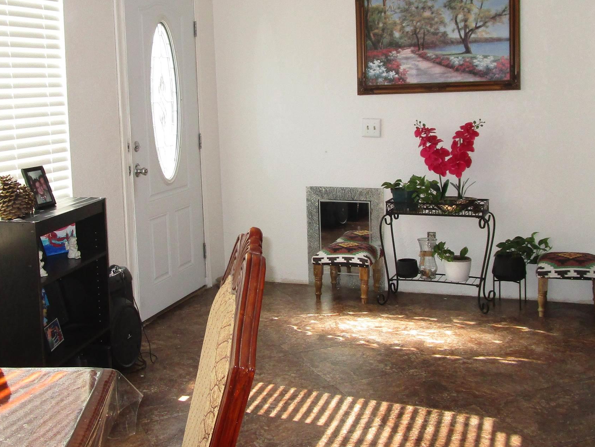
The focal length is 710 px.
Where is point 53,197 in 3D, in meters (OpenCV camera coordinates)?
(-1.17, -0.13, 3.30)

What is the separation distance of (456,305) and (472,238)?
18.0 inches

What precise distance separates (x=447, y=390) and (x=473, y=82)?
2.15 metres

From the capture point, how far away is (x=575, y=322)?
173 inches

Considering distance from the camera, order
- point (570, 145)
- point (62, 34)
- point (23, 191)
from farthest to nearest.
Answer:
point (570, 145) > point (62, 34) > point (23, 191)

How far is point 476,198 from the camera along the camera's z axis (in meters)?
4.80

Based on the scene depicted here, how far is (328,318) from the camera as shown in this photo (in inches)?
179

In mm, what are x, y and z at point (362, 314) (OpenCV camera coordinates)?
(414, 578, 4627)

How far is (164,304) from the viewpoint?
4.68 meters

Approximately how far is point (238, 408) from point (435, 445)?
2.15 metres

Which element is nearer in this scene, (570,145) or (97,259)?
(97,259)

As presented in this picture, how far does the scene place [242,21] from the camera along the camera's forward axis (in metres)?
5.12

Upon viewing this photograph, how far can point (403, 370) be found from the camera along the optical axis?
3711mm

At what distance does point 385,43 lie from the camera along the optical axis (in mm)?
4817

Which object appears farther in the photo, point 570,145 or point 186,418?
point 570,145

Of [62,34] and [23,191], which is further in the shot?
[62,34]

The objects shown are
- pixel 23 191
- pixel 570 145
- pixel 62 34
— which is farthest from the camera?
pixel 570 145

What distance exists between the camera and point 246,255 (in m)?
1.06

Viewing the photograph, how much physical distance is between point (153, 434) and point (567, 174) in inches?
121

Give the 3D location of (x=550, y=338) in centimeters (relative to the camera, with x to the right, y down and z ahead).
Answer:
(141, 64, 413)

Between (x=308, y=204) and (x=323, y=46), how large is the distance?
115 cm

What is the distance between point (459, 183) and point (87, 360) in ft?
8.53

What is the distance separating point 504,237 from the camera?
15.8 feet
